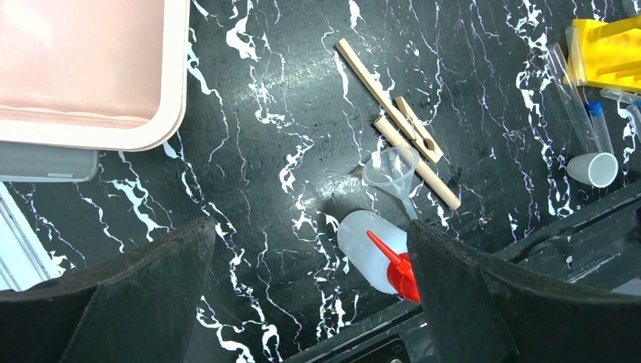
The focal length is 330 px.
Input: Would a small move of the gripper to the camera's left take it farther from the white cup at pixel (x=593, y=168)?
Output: yes
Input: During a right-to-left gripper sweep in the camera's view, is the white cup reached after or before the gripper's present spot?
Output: before
